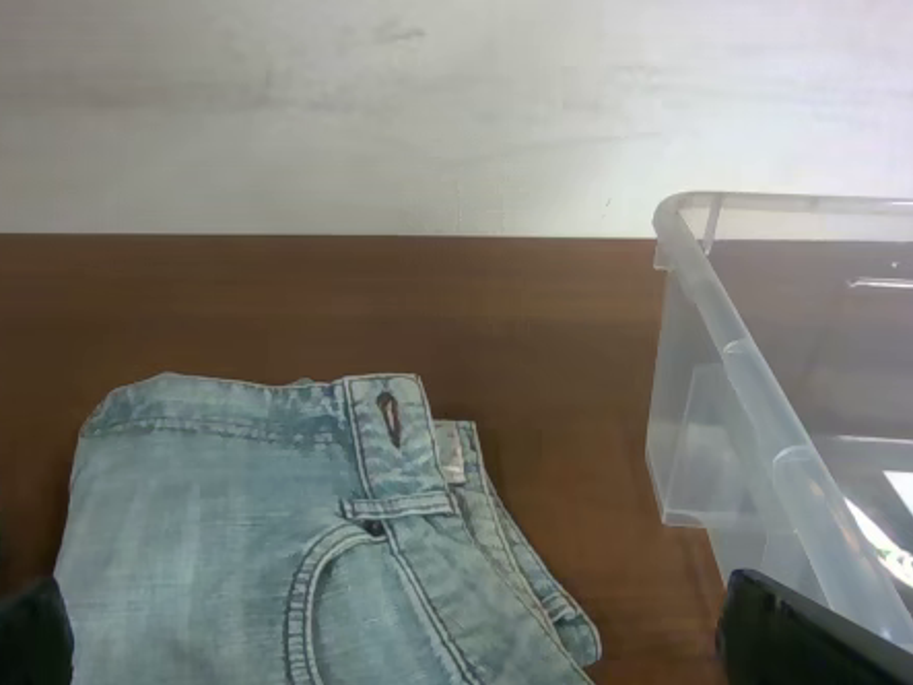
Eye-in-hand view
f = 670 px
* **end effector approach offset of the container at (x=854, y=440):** 24.1 cm.
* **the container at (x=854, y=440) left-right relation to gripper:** Right.
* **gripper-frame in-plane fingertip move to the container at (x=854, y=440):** 25.0 cm to the right and 12.1 cm down.
